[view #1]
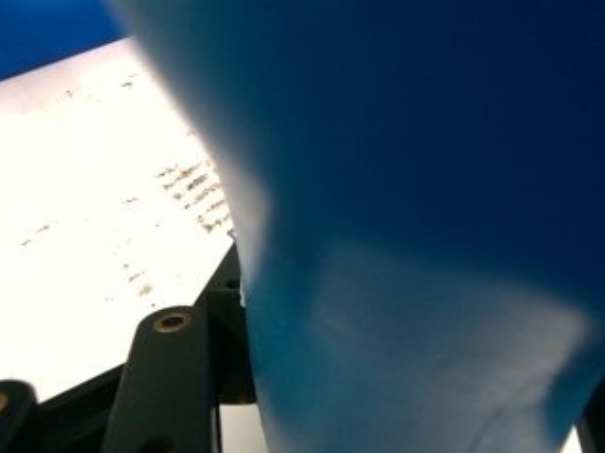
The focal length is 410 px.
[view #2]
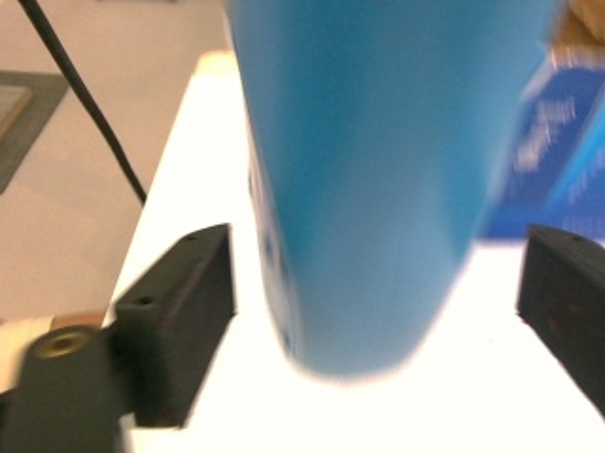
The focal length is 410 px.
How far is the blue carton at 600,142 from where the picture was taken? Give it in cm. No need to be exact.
25 cm

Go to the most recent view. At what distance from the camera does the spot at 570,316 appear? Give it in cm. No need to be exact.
7 cm

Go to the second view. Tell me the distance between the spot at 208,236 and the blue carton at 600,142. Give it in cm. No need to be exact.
27 cm

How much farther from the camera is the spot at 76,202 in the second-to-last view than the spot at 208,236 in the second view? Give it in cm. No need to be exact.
14 cm

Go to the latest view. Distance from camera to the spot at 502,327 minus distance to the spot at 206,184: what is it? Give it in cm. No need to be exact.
-8 cm

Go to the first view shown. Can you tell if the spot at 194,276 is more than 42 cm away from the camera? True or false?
false

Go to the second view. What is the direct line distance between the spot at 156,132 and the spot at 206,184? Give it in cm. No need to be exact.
93 cm

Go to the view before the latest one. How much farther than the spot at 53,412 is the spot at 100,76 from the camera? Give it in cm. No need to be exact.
27 cm

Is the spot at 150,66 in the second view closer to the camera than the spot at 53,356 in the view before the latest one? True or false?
false

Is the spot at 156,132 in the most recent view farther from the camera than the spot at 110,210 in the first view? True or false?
true

